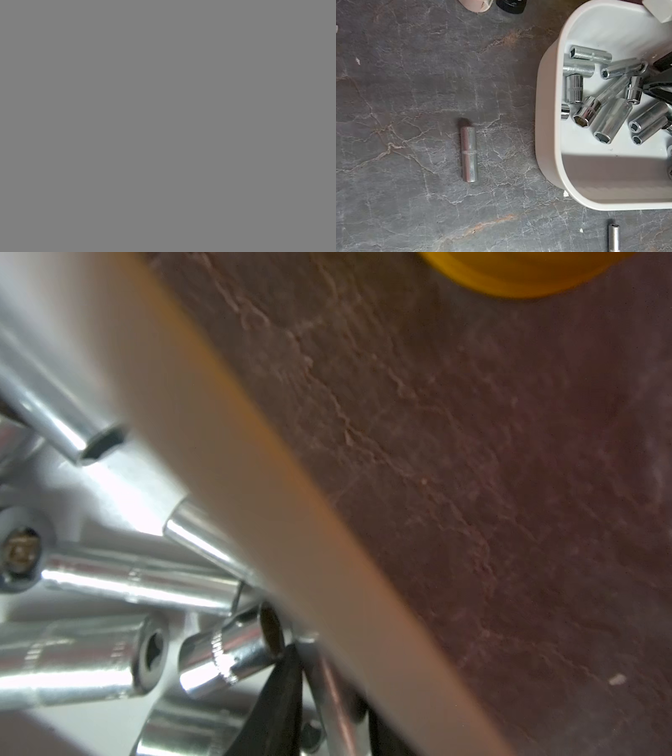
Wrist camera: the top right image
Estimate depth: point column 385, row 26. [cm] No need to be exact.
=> The depth is 23 centimeters.
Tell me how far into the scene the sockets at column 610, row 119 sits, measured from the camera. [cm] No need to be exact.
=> Its depth is about 28 centimeters.
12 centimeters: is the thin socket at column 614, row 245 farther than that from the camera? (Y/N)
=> Y
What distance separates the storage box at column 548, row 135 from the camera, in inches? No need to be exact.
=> Estimated at 8 inches.
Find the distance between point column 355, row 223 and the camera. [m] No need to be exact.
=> Somewhere near 0.21 meters.
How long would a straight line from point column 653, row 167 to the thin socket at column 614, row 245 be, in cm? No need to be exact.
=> Around 10 centimeters.
